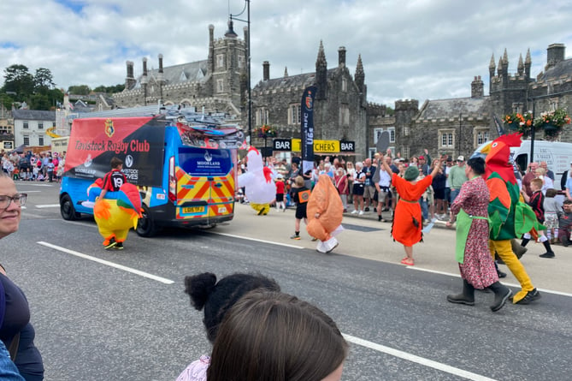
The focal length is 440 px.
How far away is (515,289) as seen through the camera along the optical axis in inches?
254

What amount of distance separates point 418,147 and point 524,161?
3283 centimetres

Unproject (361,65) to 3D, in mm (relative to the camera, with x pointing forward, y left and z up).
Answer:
(55562, -9573, 15882)

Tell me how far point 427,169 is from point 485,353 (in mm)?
11238

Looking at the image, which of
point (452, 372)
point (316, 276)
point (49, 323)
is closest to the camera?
point (452, 372)

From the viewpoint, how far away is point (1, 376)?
1.22 meters

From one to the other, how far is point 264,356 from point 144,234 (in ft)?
31.2

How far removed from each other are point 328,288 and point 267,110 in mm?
47465

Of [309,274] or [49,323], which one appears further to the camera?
[309,274]

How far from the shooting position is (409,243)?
305 inches

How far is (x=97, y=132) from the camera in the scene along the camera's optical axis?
1104 centimetres

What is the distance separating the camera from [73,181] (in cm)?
1169

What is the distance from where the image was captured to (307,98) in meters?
17.0

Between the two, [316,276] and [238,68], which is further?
[238,68]

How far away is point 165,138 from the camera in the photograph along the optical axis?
948cm

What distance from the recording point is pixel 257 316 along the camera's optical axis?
3.62 ft

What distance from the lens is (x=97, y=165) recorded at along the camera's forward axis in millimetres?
10930

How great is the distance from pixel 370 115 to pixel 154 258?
56091 millimetres

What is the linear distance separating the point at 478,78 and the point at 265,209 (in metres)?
44.5

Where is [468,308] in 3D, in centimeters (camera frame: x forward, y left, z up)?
(553, -231, -149)

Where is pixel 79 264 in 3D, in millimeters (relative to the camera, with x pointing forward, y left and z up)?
(7289, 3439, -1242)

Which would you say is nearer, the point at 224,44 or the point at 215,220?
the point at 215,220

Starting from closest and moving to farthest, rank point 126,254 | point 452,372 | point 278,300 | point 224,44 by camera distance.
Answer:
point 278,300
point 452,372
point 126,254
point 224,44
